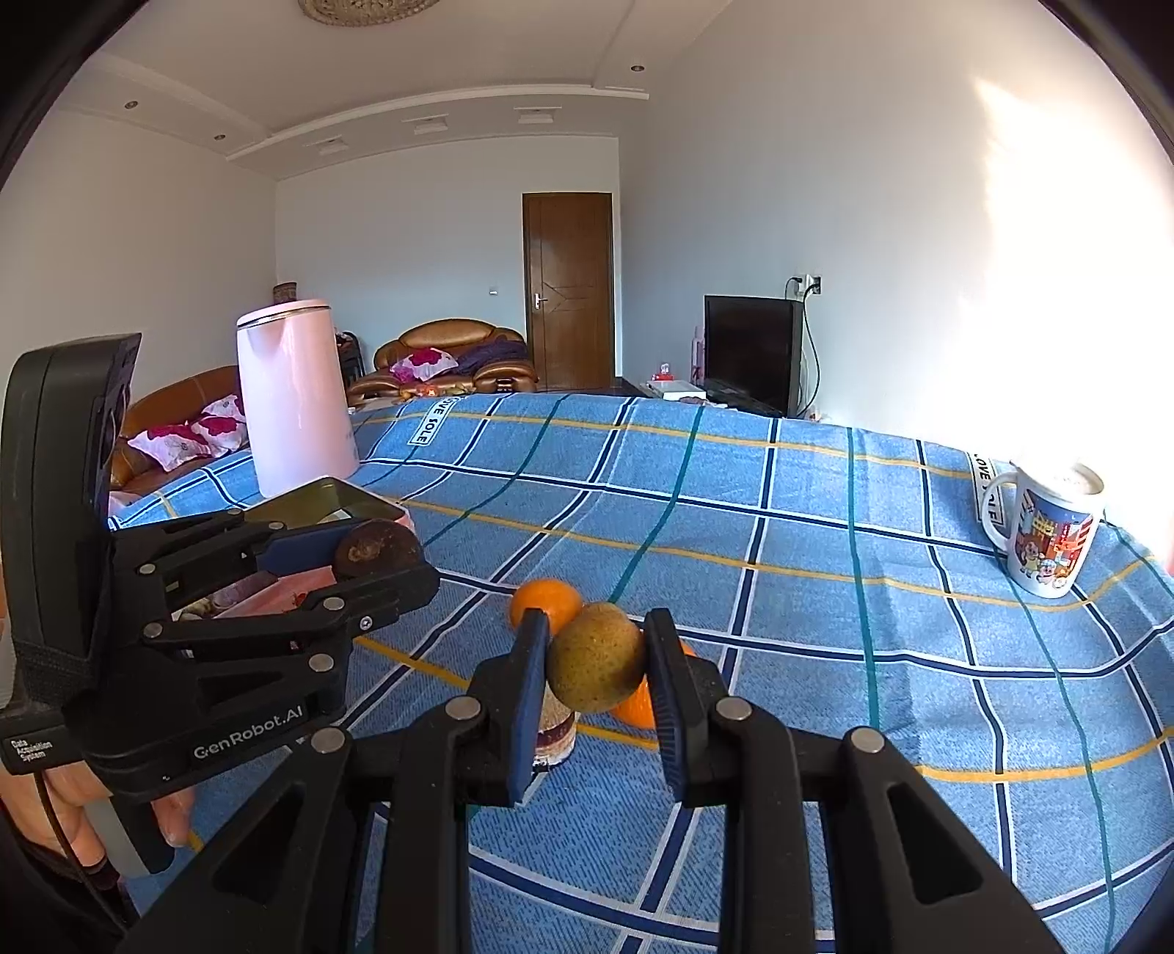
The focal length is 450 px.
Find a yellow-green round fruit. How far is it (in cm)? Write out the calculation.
Position in the image: (596, 663)
Edge pixels: (559, 700), (635, 623)
Size in pixels = √((635 - 559)² + (700 - 623)²) = 108 px
Physical size ≈ 2.7 cm
Distance from the camera = focal length × physical size / size in pixels = 450 × 2.7 / 108 = 11.2 cm
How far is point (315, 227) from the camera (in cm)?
317.8
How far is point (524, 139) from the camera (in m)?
3.289
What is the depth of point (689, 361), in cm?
280.6
